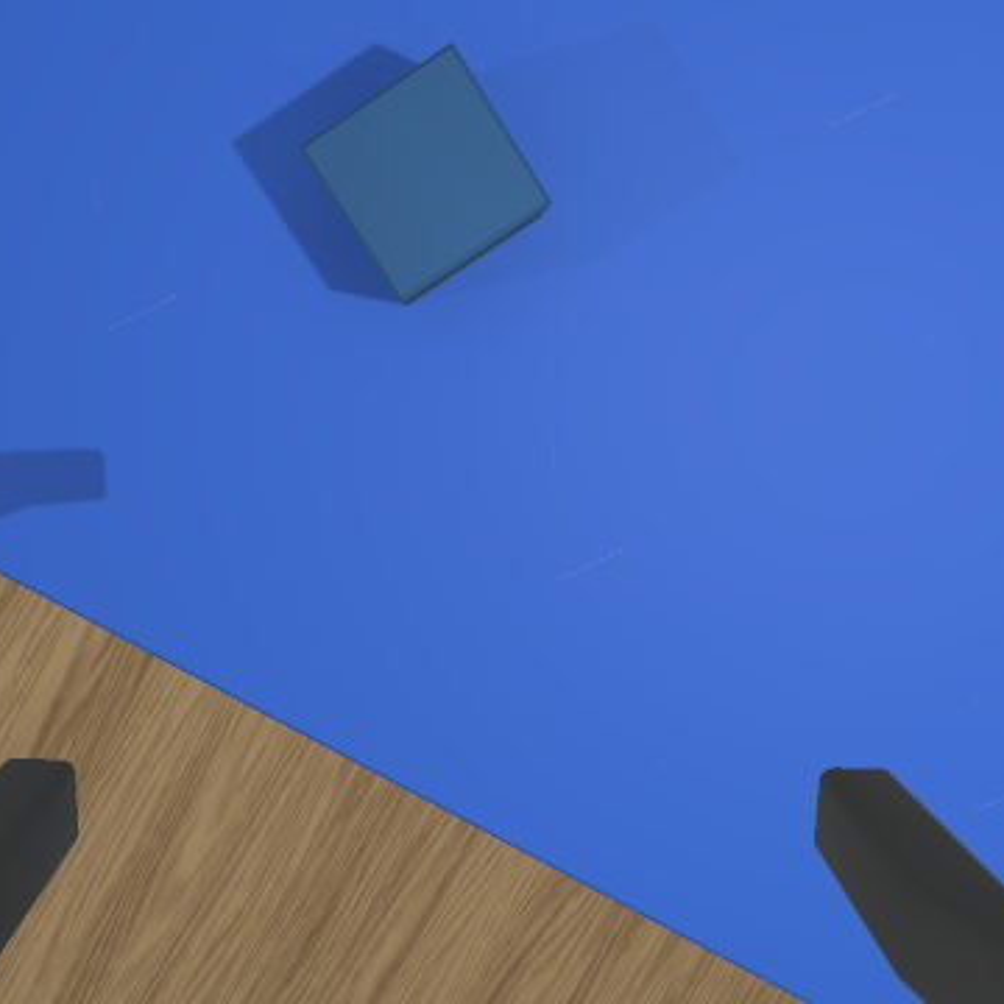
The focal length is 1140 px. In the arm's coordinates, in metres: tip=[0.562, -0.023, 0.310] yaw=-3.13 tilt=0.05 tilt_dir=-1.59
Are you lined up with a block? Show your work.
Block: at (428, 177)
Going straight down, the gripper lands at: (451, 478)
Offset right in the picture ≈ -0.008 m
Offset up in the picture ≈ 0.093 m
Picture right, in the arm's axes = (cos(yaw), sin(yaw)) = (cos(-3.13), sin(-3.13)) = (-1.000, -0.012)
Picture up, in the arm's axes = (-sin(yaw), cos(yaw)) = (0.012, -1.000)
Move = offset right × picture right + offset up × picture up = -0.008 × (-1.000, -0.012) + 0.093 × (0.012, -1.000) = (0.009, -0.093) m
Target = tip + move = (0.562, -0.023) + (0.009, -0.093) = (0.571, -0.116) m
Distance to move = √(0.009² + (-0.093)²) = 0.093 m
Lined up (within 0.02 m)? 0.093 ≥ 0.02, so no
